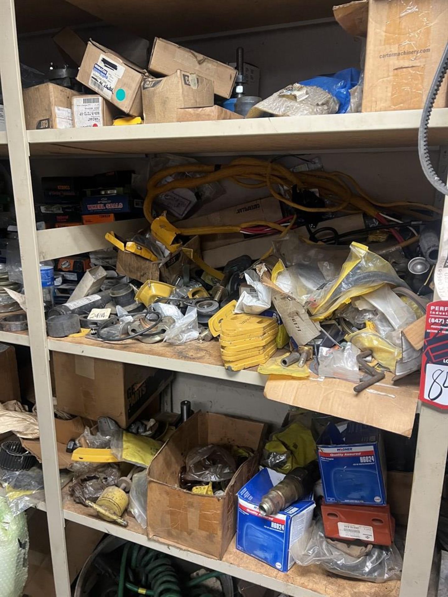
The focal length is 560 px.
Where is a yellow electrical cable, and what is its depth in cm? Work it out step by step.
Position in the image: (268, 178)
Opposite edges: (148, 186), (440, 212)
Apparent size = √((440 − 148)² + (212 − 186)²) = 293 px
Real size ≈ 85.3 cm
Depth = focal length × real size / apparent size = 560 × 85.3 / 293 = 163.0 cm
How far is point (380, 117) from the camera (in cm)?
106.5
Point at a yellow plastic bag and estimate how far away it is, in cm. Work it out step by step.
Position in the image: (353, 280)
Opposite edges: (310, 313), (385, 259)
Apparent size = √((385 − 310)² + (313 − 259)²) = 92 px
Real size ≈ 20.5 cm
Depth = focal length × real size / apparent size = 560 × 20.5 / 92 = 124.8 cm
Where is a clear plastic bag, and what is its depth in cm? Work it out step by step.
Position in the image: (344, 562)
Opposite edges: (292, 545), (401, 571)
Apparent size = √((401 − 292)² + (571 − 545)²) = 112 px
Real size ≈ 27.9 cm
Depth = focal length × real size / apparent size = 560 × 27.9 / 112 = 139.5 cm
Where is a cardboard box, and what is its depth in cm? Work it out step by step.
Position in the image: (192, 507)
Opposite edges: (178, 543), (224, 415)
Apparent size = √((224 − 178)² + (543 − 415)²) = 136 px
Real size ≈ 36.2 cm
Depth = focal length × real size / apparent size = 560 × 36.2 / 136 = 149.1 cm
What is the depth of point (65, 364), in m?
1.653
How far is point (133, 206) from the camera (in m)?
1.813
